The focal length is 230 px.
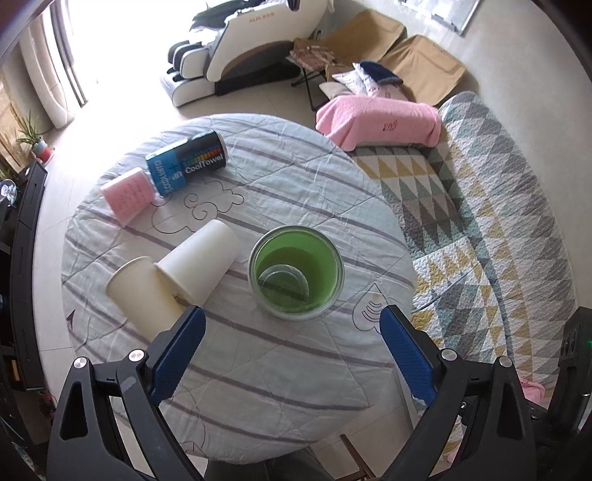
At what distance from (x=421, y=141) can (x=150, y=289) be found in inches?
46.69

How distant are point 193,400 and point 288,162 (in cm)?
36.5

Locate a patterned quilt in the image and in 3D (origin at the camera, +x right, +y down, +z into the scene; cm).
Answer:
(481, 222), at (88.1, -9.8, 77.8)

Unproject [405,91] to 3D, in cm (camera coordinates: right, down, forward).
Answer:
(69.4, -92.1, 102.4)

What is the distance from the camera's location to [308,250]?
173mm

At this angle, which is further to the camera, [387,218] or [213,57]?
[213,57]

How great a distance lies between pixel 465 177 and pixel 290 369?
1.099 metres

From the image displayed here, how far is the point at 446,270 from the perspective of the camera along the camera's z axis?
73.0 cm

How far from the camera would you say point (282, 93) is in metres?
1.546

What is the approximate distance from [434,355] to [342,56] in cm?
198.0

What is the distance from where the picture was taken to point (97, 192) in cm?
27.8

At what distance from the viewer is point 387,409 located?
0.827m

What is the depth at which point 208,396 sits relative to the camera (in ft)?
0.693

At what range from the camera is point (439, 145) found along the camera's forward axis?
88.2 cm

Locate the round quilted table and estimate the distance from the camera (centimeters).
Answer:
(259, 369), 23.5 centimeters

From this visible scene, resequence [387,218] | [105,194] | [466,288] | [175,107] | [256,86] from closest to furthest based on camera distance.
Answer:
[105,194] < [387,218] < [466,288] < [175,107] < [256,86]

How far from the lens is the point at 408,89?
3.291ft

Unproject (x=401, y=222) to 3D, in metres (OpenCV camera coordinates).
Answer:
(0.407, -0.078, 0.770)

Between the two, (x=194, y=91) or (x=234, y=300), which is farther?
(x=194, y=91)

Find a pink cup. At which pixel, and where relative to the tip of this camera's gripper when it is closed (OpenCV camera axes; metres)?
[127, 196], offset (-0.213, -0.096, 0.108)
